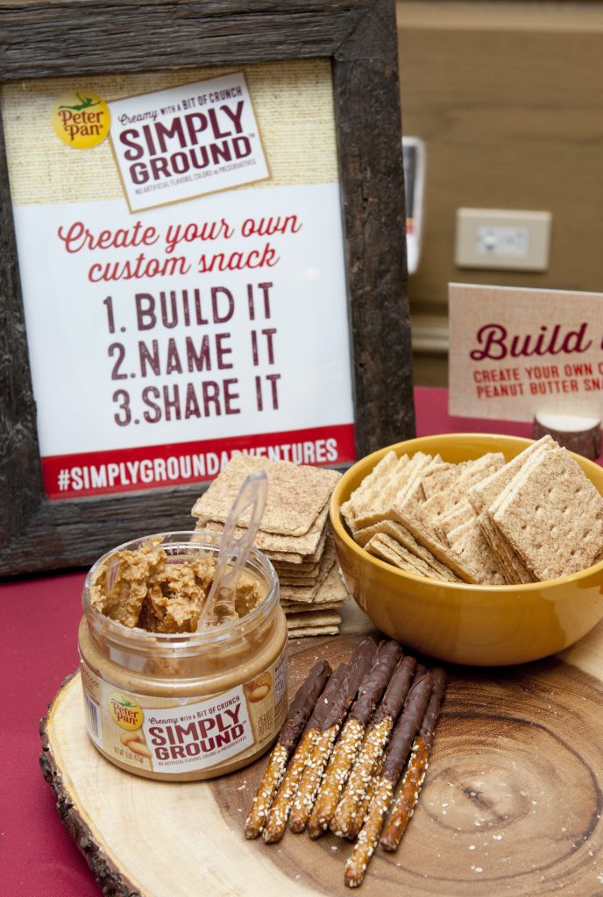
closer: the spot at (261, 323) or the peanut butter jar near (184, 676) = peanut butter jar near (184, 676)
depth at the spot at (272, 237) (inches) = 31.7
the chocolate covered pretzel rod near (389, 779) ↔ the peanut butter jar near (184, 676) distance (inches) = 3.8
